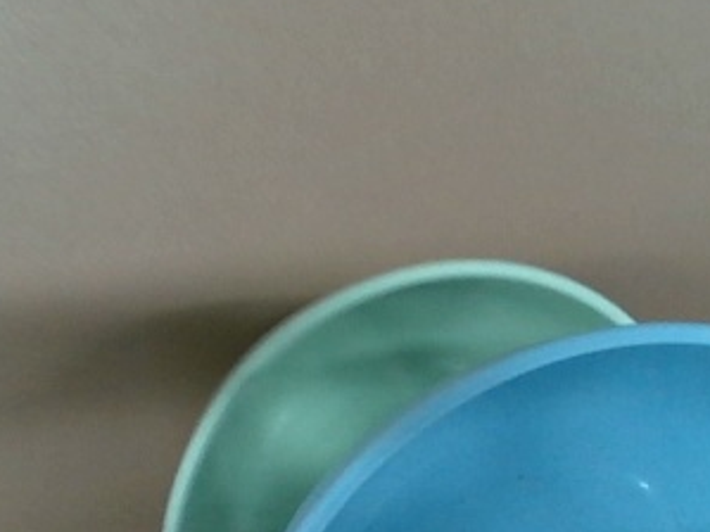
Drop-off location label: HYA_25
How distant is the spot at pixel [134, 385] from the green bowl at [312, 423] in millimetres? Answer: About 49 mm
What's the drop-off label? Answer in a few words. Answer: The label is HYA_25
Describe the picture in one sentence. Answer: A blue bowl overlaps a pale green bowl in front of a plain brownish-grey surface.
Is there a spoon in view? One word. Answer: No
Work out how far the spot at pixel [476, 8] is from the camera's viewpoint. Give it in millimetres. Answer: About 259 mm
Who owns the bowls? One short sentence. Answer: I can't tell who owns them from the photo.
